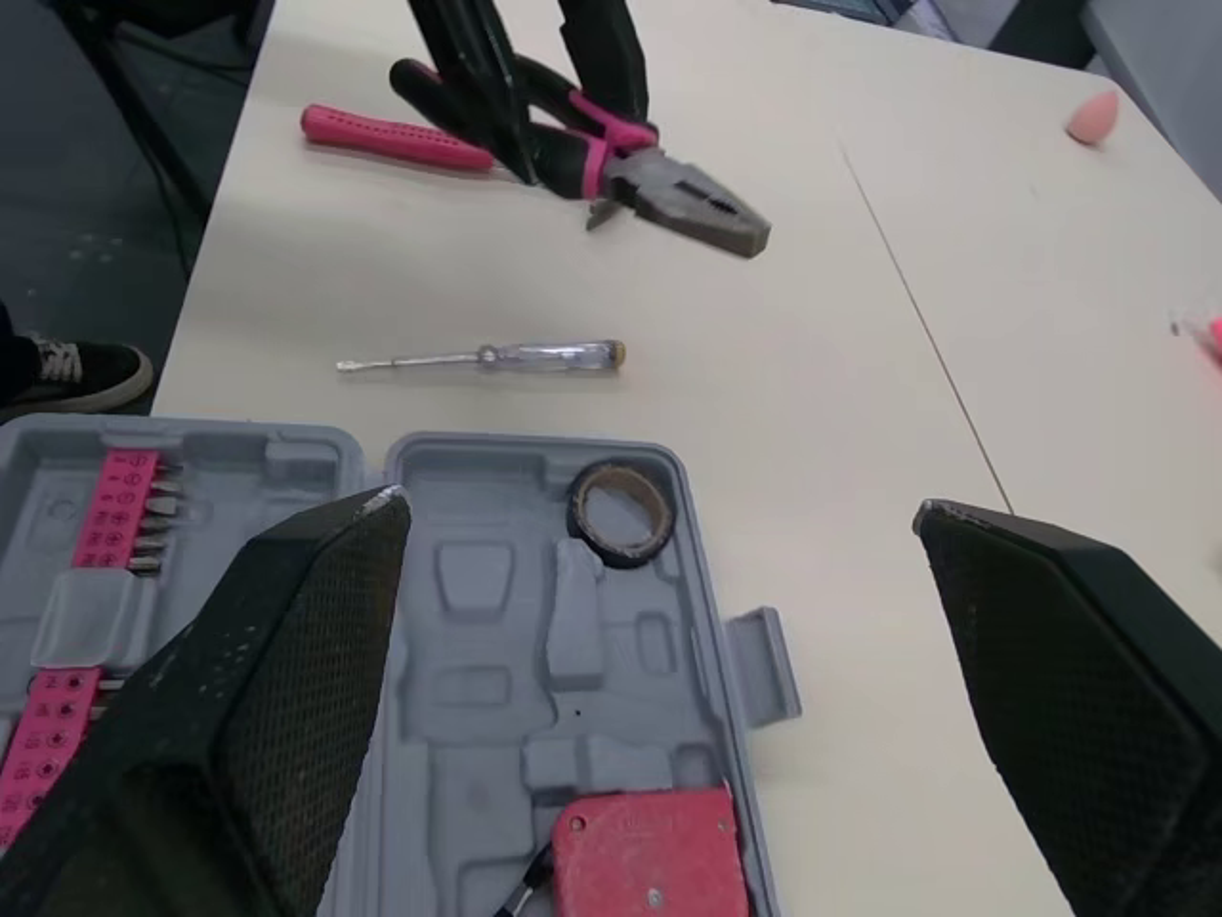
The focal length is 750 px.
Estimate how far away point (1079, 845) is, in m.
0.07
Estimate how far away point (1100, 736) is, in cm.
6.6
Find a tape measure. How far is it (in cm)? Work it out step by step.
Location: (650, 853)
Edges: (552, 862), (737, 851)
Apparent size = sqrt((737 - 552)**2 + (862 - 851)**2) = 185 px
Actual size ~ 5.7 cm
Depth = focal length * actual size / apparent size = 750 * 5.7 / 185 = 23.1 cm
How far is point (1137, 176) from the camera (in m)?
0.64
